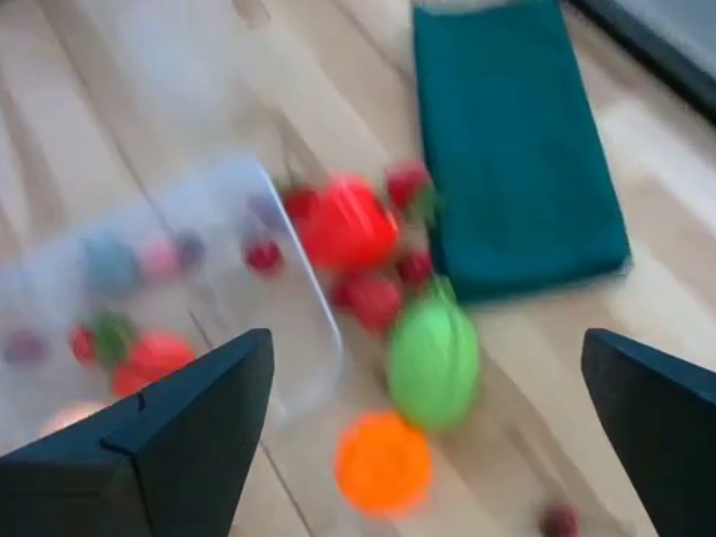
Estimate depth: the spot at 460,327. About 0.257 meters.
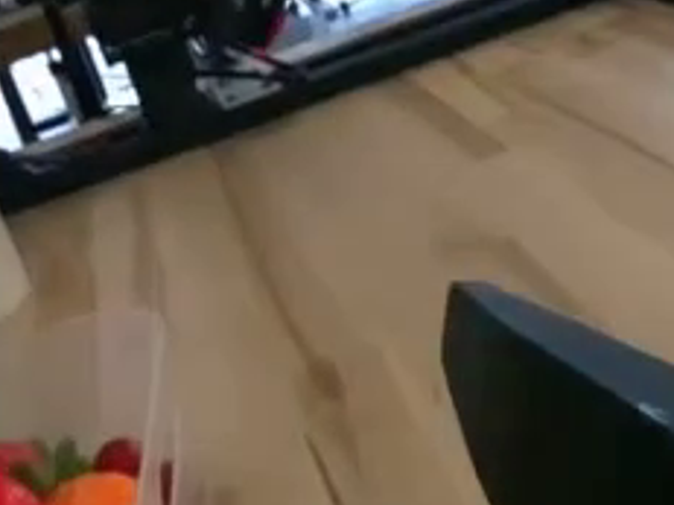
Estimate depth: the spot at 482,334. About 0.105 meters.
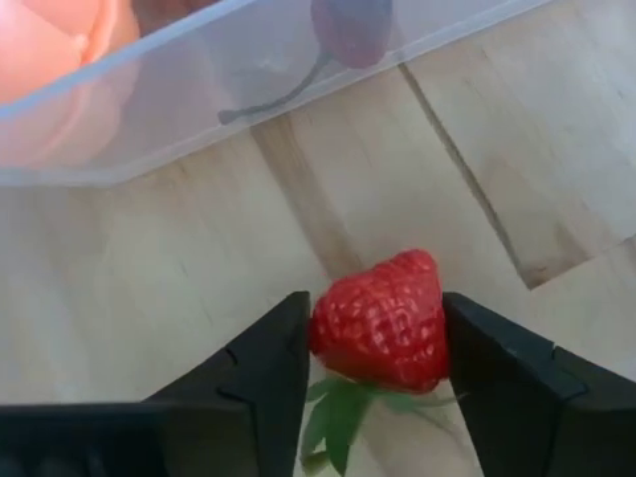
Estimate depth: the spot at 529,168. About 0.106 meters.
